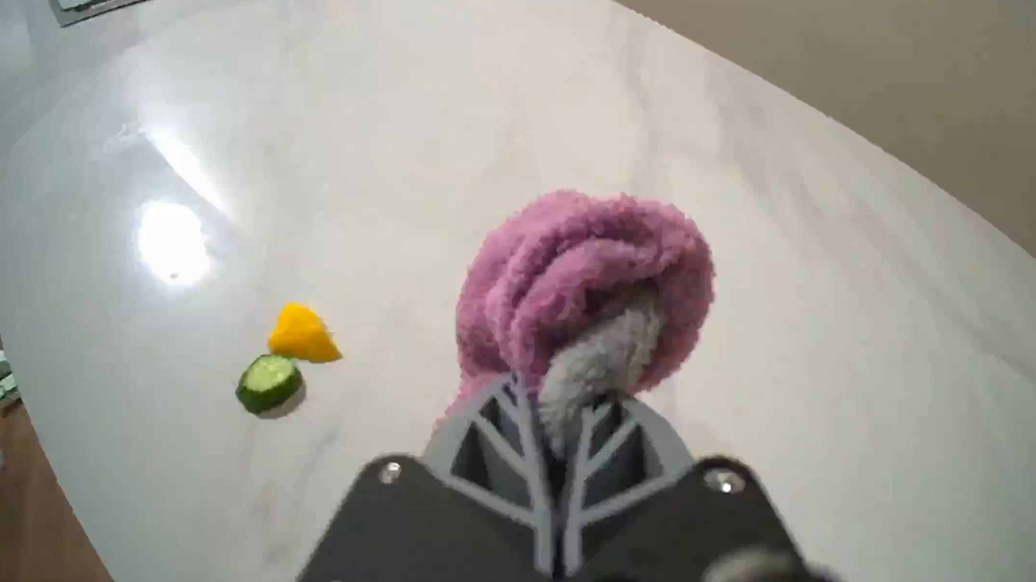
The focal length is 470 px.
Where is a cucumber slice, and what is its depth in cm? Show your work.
Pixel: (272, 378)
Endpoints: (240, 401), (294, 363)
Size in the image = √((294 − 240)² + (401 − 363)²) = 66 px
Real size ≈ 2.9 cm
Distance from the camera = focal length × real size ÷ size in the image = 470 × 2.9 ÷ 66 = 20.7 cm
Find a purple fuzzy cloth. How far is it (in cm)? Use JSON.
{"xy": [565, 265], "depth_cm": 9.8}
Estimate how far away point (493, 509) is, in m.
0.068
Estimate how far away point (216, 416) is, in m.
0.189
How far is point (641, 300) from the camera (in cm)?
10.5
